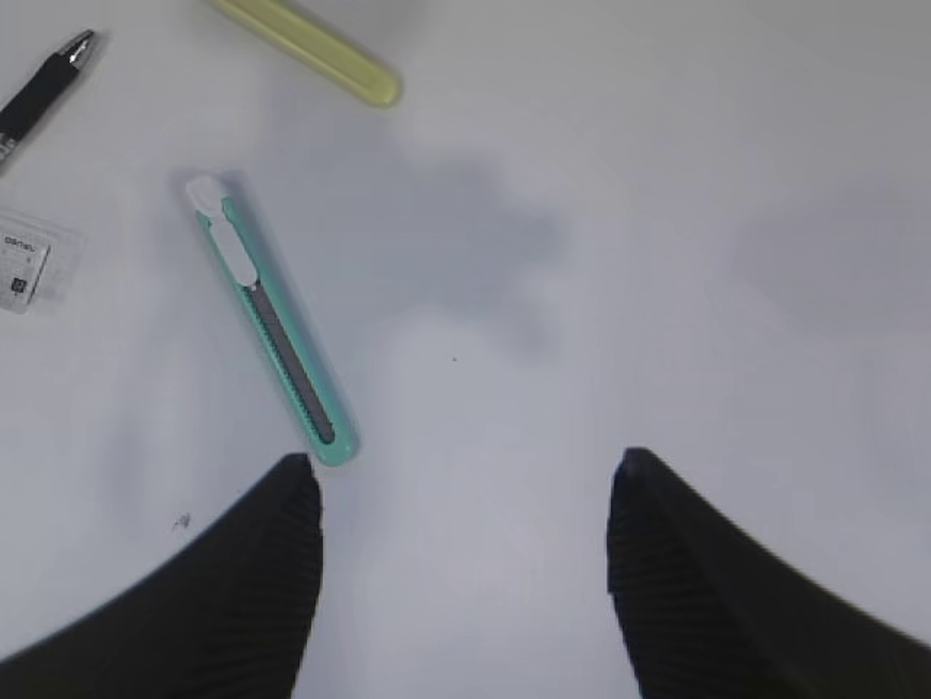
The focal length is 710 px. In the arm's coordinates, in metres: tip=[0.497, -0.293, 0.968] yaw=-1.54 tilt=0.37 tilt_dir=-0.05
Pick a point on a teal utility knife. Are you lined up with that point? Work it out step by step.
Teal utility knife: pixel (240, 251)
Spot straight below the gripper: (440, 354)
Offset right in the picture ≈ -0.080 m
Offset up in the picture ≈ 0.043 m
Picture right, in the arm's axes = (cos(yaw), sin(yaw)) = (cos(-1.54), sin(-1.54)) = (0.031, -1.000)
Picture up, in the arm's axes = (-sin(yaw), cos(yaw)) = (1.000, 0.031)
Move = offset right × picture right + offset up × picture up = -0.080 × (0.031, -1.000) + 0.043 × (1.000, 0.031) = (0.041, 0.081) m
New position = tip + move = (0.497, -0.293) + (0.041, 0.081) = (0.538, -0.212) m
Length of the move = √(0.041² + 0.081²) = 0.091 m
Lined up (within 0.02 m)? 0.091 ≥ 0.02, so no
